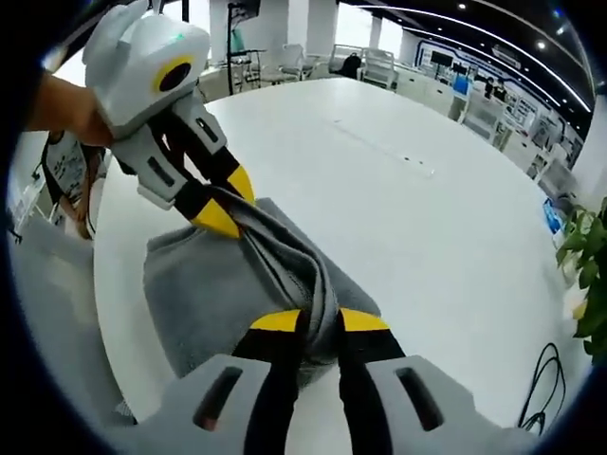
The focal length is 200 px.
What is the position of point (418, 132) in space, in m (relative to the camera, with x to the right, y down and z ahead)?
(0.293, -0.250, 0.469)

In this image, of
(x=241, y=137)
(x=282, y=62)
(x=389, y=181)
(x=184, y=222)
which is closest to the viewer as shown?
(x=184, y=222)

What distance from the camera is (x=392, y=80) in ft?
6.590

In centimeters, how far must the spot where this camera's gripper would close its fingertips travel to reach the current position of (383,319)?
8.3

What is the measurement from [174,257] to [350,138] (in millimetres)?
380

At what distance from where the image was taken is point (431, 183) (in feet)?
1.039

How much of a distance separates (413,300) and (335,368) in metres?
0.106

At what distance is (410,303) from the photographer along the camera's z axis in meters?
0.182

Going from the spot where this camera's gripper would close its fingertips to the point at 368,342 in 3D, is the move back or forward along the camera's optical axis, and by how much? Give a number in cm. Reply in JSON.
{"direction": "back", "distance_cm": 5.4}

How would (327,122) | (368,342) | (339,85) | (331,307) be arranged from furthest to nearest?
1. (339,85)
2. (327,122)
3. (331,307)
4. (368,342)

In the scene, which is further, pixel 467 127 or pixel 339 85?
pixel 467 127

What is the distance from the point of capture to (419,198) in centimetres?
28.7

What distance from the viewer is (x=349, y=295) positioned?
0.150 meters

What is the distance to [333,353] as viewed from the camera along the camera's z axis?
10.0cm

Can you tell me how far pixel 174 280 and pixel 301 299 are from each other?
0.386ft

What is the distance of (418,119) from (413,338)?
65.0 centimetres

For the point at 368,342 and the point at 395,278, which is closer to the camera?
the point at 368,342

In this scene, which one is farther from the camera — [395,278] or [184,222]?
[184,222]

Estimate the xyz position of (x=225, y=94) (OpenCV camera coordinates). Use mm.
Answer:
(-1023, -1468, 1815)

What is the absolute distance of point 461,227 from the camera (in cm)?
25.2

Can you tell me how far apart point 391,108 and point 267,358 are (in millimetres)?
747

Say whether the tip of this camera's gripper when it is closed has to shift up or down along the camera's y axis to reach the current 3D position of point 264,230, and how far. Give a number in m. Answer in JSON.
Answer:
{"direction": "up", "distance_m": 0.048}

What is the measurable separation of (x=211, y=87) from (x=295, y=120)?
2064mm

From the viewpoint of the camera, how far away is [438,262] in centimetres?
21.4

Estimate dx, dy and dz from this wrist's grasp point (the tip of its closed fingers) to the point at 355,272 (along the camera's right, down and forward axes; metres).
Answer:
(0.032, -0.001, 0.078)

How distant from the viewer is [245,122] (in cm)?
44.1

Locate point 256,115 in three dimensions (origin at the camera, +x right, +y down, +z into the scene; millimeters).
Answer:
(-155, -287, 474)
